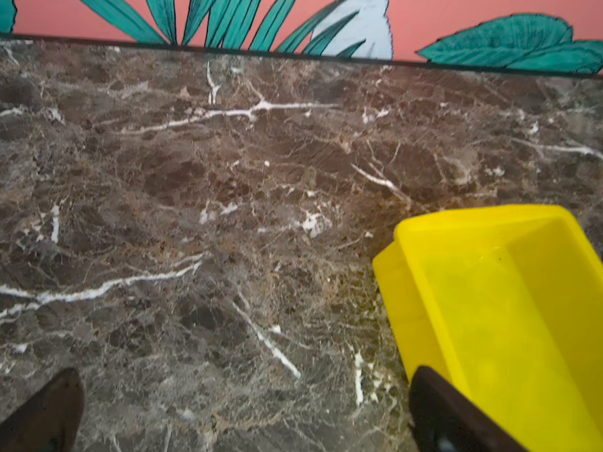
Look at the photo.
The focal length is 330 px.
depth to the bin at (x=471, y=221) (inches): 12.9
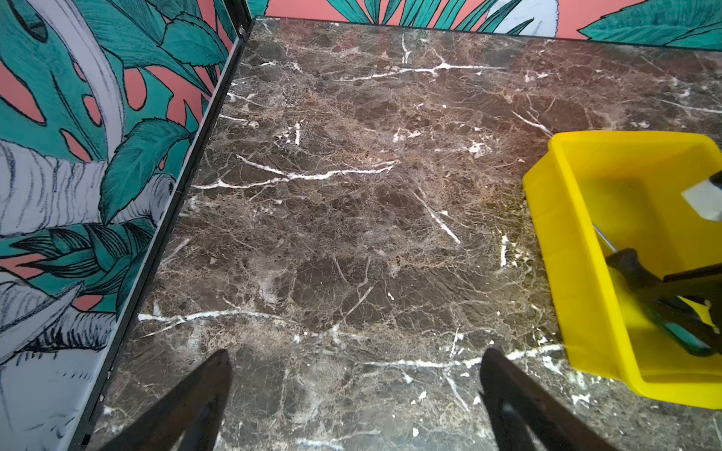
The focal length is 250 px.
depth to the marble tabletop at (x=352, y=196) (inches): 13.4
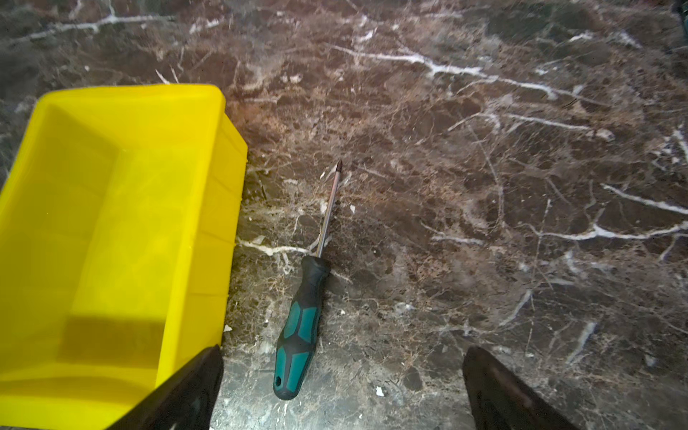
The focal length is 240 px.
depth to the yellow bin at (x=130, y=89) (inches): 8.5
